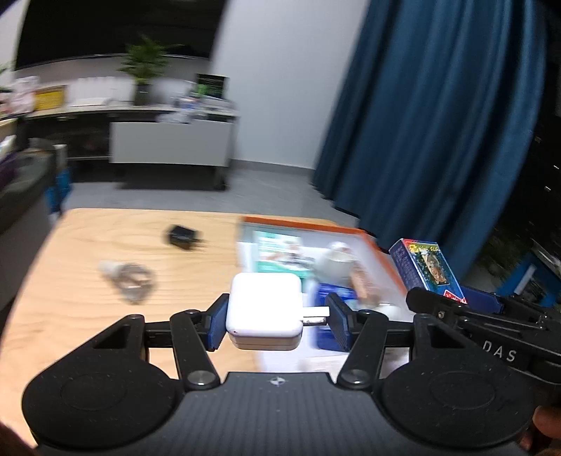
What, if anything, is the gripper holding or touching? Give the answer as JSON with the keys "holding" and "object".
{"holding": true, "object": "white rounded block with a short plug-like end"}
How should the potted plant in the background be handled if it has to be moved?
Lift it by its pot and keep it upright.
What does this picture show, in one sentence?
A black robotic gripper holds a white object with a short plug-like end above a pale wooden table, with a tray of assorted items, a blue curtain and a desk with a plant beyond.
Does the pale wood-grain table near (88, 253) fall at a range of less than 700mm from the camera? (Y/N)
Y
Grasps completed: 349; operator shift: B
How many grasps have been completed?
349 grasps
